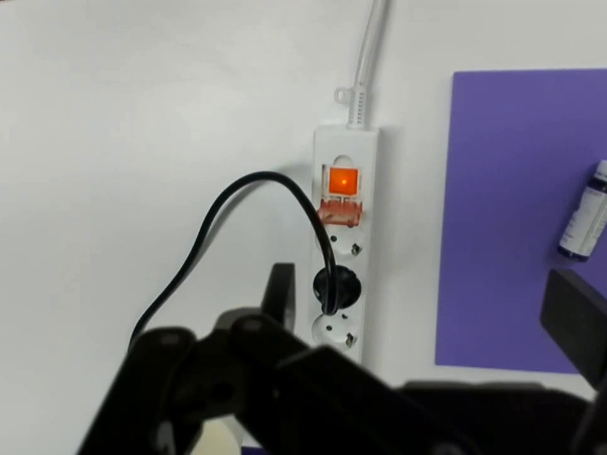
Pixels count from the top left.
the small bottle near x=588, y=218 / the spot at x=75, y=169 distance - 43.5 cm
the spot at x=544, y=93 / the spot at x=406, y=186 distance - 12.4 cm
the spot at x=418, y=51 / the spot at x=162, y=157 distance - 23.3 cm
